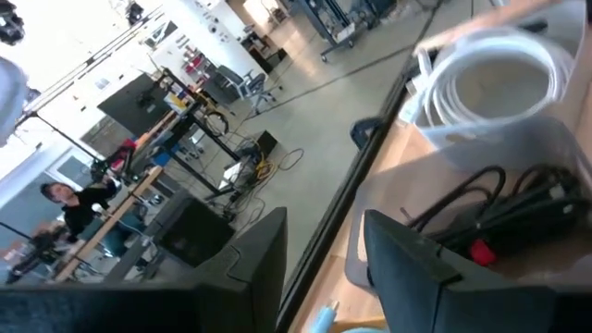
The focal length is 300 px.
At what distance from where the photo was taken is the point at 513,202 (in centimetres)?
25.7

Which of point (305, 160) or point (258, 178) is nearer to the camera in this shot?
point (305, 160)

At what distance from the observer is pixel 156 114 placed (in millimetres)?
2613

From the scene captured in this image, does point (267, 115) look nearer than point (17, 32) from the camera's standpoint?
No

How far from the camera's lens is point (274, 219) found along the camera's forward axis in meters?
0.10

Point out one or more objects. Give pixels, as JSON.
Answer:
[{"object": "black cable", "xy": [500, 213]}]

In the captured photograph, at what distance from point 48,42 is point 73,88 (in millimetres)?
545

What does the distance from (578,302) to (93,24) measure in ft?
15.69

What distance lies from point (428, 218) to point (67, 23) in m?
4.65

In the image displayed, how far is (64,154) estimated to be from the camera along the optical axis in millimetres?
3479

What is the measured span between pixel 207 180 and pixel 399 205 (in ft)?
10.73

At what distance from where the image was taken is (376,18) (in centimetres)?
385.4

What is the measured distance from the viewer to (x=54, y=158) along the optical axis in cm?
342.4

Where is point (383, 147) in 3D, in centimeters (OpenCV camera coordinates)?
(14.9, -3.8, 52.7)

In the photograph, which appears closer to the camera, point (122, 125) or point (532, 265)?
point (532, 265)

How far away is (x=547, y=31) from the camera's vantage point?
37.3cm

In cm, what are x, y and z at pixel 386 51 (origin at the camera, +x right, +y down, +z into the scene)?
(93.1, -125.6, 317.7)

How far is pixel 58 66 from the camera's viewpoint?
11.525ft
